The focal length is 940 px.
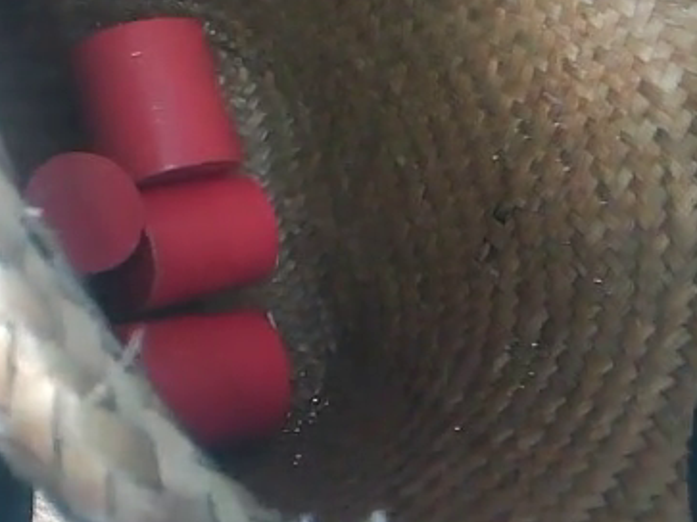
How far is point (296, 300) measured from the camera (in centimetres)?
31.8

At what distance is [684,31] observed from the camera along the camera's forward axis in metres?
0.216

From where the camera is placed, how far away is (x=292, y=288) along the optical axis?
0.319 metres

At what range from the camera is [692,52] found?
0.216 meters

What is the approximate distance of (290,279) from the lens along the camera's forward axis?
319 millimetres

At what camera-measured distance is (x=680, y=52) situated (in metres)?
0.217
